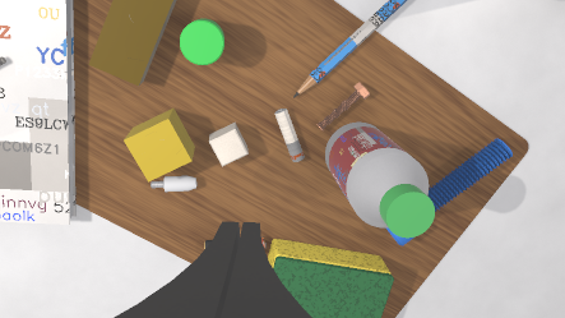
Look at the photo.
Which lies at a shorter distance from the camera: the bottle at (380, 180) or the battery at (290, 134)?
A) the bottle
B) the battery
A
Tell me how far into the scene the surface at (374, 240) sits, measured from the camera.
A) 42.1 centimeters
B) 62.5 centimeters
A
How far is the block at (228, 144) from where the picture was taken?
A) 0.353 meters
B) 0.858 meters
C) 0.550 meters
A
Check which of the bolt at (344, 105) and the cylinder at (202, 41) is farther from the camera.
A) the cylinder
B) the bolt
B
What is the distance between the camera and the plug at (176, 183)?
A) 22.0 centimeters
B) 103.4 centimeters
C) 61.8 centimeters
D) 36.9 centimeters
D
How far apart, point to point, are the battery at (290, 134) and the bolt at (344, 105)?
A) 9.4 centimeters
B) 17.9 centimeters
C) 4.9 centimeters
C
